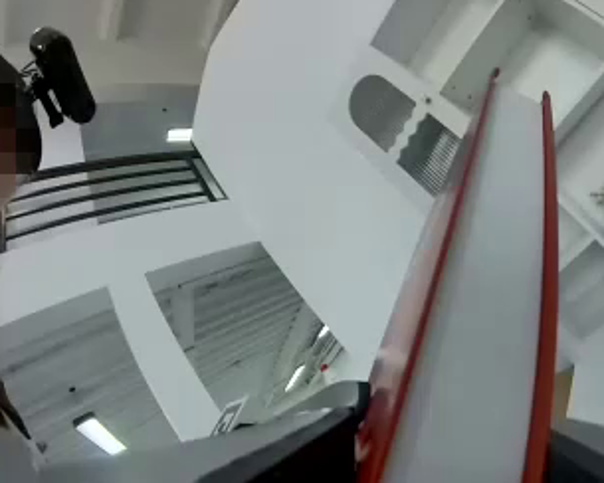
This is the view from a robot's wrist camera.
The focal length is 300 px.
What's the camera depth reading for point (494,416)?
6.1 centimeters
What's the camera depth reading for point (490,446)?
5.8 centimeters
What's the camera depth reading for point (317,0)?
46.4 centimeters
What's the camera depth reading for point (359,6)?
42.2 centimeters
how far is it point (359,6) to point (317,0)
8.6 centimeters
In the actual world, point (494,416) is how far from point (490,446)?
0.8 centimeters
